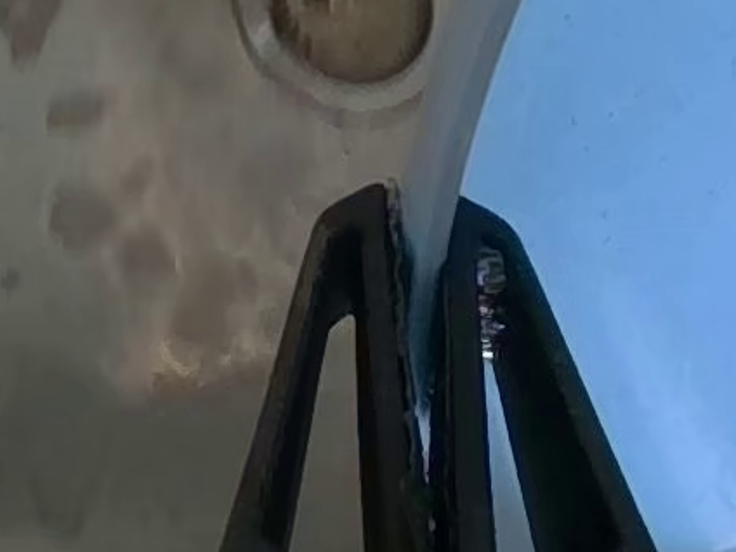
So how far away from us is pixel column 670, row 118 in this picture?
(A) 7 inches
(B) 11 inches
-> A
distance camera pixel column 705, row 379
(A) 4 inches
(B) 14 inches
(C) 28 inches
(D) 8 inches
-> D
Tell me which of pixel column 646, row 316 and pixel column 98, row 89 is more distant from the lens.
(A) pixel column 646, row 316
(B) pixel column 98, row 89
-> B
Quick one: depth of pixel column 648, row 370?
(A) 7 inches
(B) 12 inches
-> A
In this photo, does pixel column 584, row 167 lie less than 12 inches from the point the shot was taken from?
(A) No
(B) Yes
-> B
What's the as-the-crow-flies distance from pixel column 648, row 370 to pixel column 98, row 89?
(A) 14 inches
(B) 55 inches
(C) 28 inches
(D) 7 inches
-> A
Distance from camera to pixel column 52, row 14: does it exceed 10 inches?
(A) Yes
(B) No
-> A
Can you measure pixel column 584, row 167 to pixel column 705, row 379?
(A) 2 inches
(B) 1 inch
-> A
